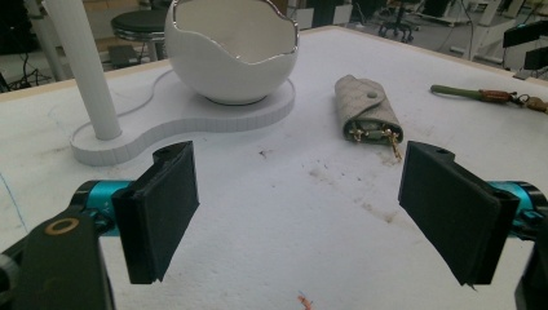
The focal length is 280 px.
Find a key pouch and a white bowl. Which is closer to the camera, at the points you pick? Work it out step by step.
Key pouch: at (367, 119), depth ≈ 27.4 cm
White bowl: at (233, 38), depth ≈ 34.5 cm
Compare the depths: 27.4 < 34.5
Closer: key pouch
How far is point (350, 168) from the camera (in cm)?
25.0
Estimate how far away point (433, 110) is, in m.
0.37
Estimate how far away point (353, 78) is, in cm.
34.2
